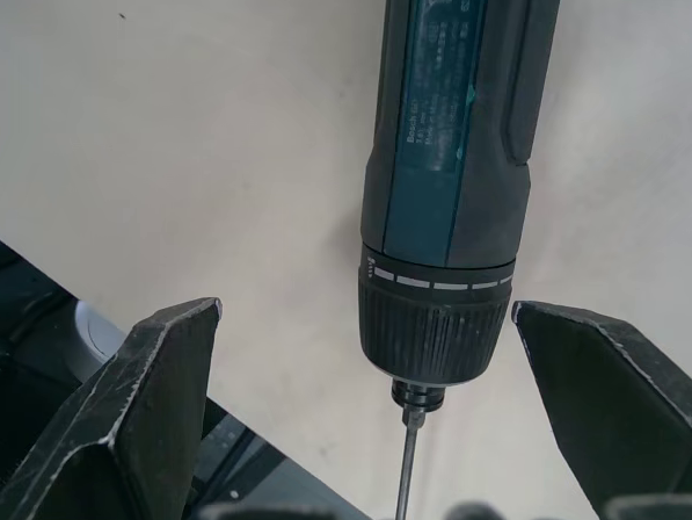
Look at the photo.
Which lies at a shorter distance from the camera: point (599, 8) or point (202, 24)?
Answer: point (599, 8)
Can you measure point (202, 24) to point (485, 50)?
Answer: 8.1 cm
How far does point (485, 50) lie from the point of view of this shot?
Answer: 8.6 cm
